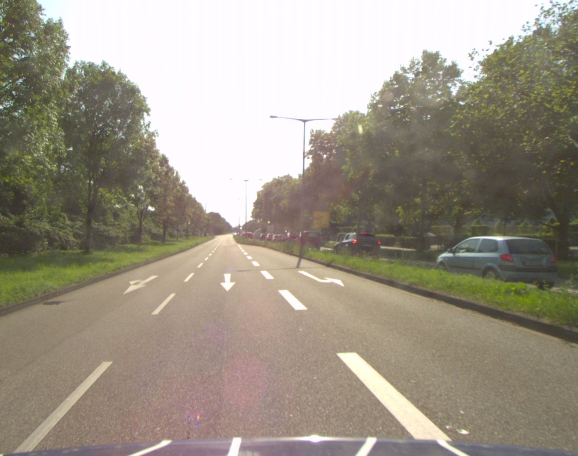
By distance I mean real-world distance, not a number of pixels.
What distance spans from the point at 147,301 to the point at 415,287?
22.2 ft

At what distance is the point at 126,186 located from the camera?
23.0 metres

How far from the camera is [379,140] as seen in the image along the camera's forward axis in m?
29.1

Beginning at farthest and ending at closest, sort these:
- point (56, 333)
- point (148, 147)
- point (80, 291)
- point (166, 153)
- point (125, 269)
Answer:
point (166, 153), point (148, 147), point (125, 269), point (80, 291), point (56, 333)

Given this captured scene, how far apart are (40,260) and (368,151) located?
2219 cm

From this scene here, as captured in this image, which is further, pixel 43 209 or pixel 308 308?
pixel 43 209

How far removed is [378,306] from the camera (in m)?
9.12

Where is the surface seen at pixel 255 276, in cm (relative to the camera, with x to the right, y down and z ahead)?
(-140, 191, 1546)

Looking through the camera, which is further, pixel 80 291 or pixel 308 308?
pixel 80 291

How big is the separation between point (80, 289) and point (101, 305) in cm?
286

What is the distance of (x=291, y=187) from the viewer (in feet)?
228

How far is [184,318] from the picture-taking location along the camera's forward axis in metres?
7.86

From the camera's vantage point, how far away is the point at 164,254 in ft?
94.8

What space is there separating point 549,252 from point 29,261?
20378 mm

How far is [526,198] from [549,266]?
887 inches

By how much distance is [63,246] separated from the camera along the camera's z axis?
24510mm

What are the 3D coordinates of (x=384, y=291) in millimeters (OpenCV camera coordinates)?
(2484, 1745, 11192)

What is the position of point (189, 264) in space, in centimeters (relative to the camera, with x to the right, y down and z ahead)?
(-589, 209, 2239)

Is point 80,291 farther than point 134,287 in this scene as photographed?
No

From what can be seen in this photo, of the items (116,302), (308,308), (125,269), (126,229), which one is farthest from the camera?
(126,229)

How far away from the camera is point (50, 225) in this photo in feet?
88.1

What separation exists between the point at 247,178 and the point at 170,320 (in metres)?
56.7

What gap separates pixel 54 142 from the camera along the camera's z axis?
36.6 ft
